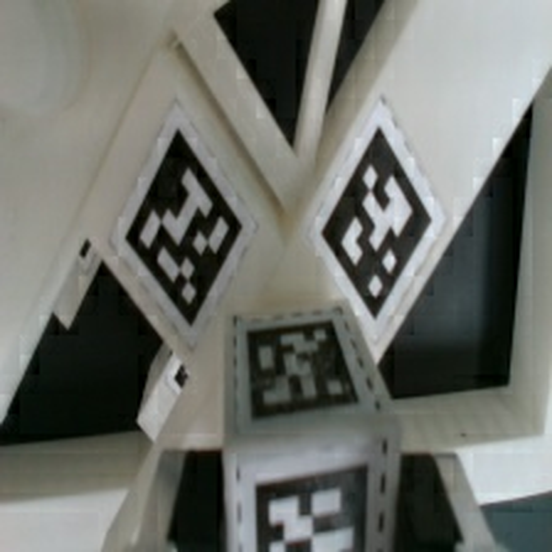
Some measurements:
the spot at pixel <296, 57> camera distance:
18.4 cm
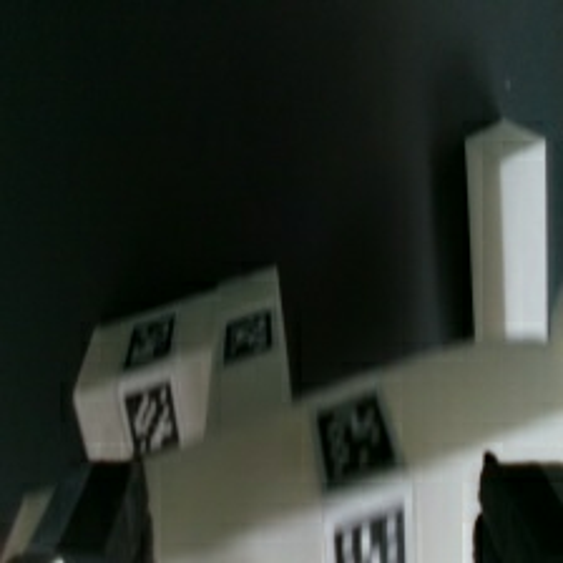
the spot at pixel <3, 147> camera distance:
17.4 cm
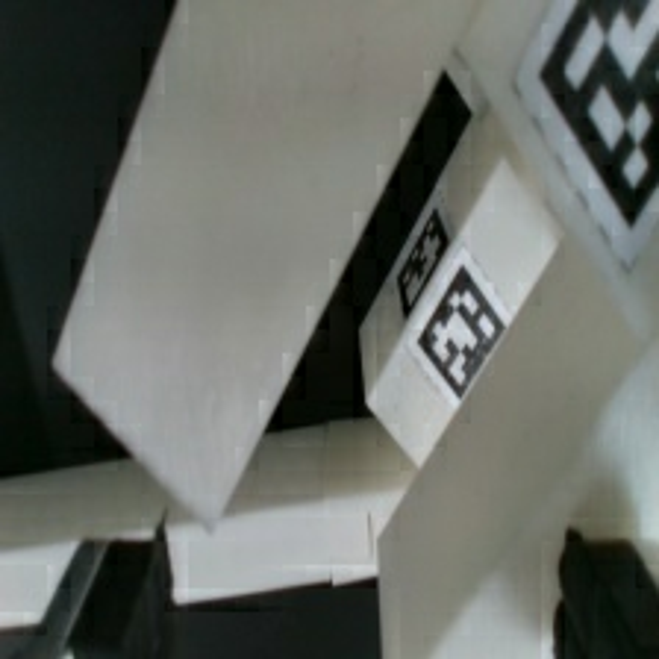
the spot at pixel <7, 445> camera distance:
19.5 cm
